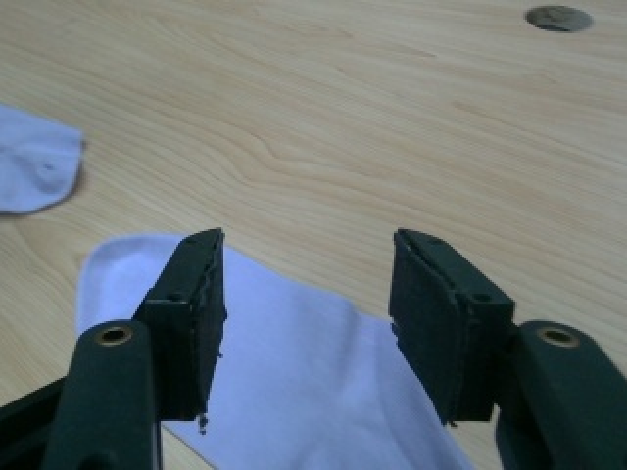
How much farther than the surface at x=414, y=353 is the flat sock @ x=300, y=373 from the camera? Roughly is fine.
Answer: Close to 8cm.
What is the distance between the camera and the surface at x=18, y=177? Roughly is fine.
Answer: It's roughly 24cm from the lens.
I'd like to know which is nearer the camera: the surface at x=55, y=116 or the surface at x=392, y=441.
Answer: Closer: the surface at x=392, y=441
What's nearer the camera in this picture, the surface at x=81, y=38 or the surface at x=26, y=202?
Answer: The surface at x=26, y=202 is closer to the camera.
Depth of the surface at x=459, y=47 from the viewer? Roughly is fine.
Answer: 34cm or so.
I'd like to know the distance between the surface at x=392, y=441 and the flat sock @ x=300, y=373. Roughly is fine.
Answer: About 4cm.
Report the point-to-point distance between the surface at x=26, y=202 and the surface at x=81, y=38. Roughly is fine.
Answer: Looks like 23cm.
